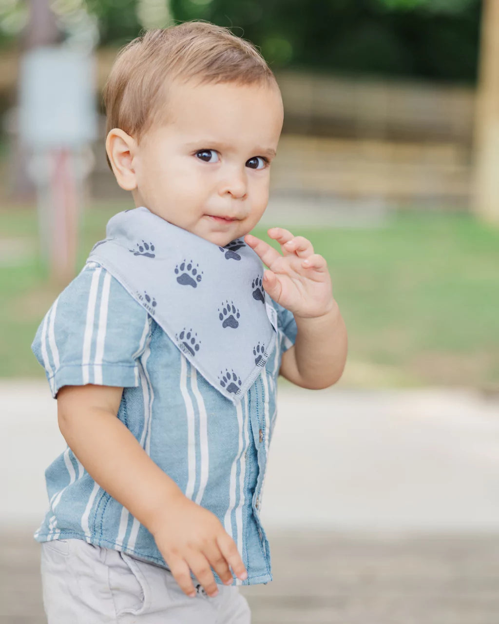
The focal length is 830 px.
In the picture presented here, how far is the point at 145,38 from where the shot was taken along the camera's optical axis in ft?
4.53

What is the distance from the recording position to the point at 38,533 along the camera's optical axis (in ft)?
4.52

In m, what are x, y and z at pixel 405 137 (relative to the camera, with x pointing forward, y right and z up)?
(15.23, 2.85, 3.18)

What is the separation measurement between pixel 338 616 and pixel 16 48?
16.6 meters

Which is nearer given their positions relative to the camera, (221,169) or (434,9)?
(221,169)

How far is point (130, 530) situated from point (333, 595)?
1.21 metres

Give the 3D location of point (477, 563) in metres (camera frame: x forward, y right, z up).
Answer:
(2.53, 0.69, -0.76)

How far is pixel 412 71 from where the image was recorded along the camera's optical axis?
19562mm

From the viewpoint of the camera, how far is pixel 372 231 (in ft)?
33.9

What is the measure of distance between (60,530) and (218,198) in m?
0.59

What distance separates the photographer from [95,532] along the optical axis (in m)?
1.31

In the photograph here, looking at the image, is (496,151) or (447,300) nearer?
(447,300)

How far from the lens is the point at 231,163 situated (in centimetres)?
127

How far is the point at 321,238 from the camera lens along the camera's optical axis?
31.7ft

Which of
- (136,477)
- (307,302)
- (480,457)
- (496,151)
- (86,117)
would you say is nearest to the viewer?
(136,477)

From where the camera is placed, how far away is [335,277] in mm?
7984

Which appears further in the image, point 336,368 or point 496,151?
point 496,151

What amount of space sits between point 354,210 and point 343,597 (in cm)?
1093

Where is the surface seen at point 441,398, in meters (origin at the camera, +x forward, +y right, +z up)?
(4.45, 1.02, -0.46)

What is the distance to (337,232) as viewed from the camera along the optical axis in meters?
10.1

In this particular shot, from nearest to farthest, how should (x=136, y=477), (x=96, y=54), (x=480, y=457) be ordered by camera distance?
(x=136, y=477), (x=480, y=457), (x=96, y=54)

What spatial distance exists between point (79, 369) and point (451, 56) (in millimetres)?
19488

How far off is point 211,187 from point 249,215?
9cm
